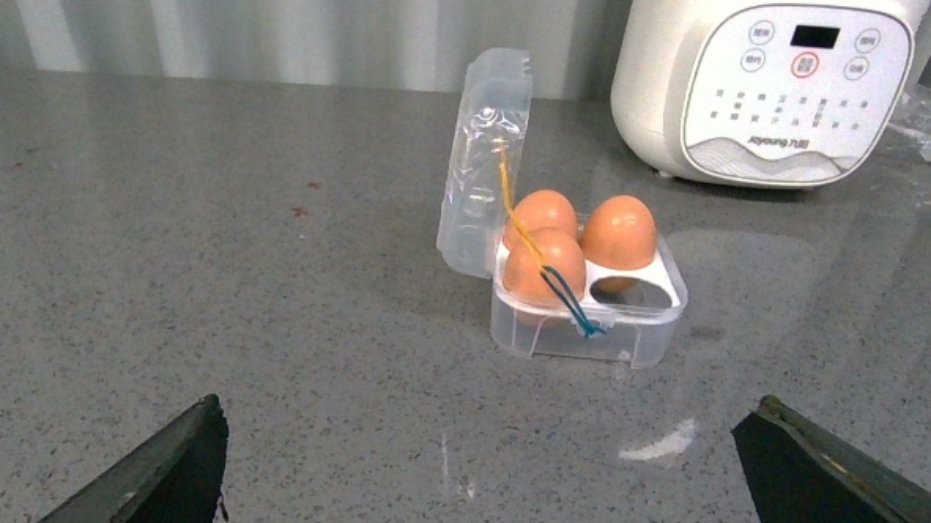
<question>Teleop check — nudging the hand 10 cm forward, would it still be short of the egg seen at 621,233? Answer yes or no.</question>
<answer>yes</answer>
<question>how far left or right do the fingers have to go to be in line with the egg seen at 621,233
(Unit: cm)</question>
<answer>Close to 9.9 cm to the right.</answer>
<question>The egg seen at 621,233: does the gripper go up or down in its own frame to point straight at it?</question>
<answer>It's down.</answer>
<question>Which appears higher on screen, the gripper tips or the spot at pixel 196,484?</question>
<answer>In the image, the gripper tips appear higher than the spot at pixel 196,484.</answer>
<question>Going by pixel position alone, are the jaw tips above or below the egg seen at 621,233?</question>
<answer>In the image, the jaw tips are below the egg seen at 621,233.</answer>
